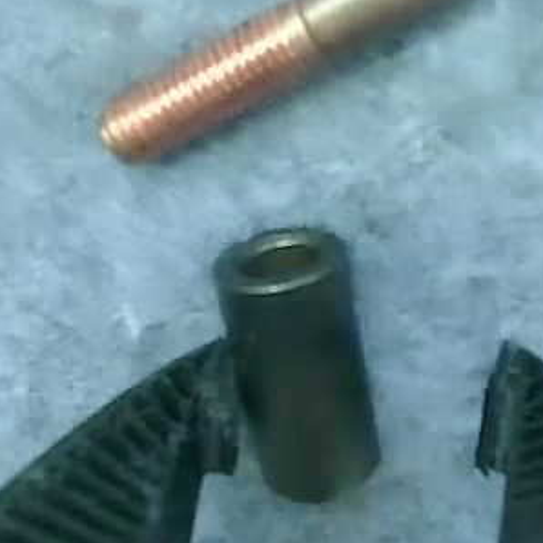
Q1. Can u tell how long the black sleeve is
A1. 3.9cm

Q2. Please work out how wide the black sleeve is.
A2. 1.7cm

Q3. So how far away from us is the black sleeve in this picture?
A3. 10.5cm

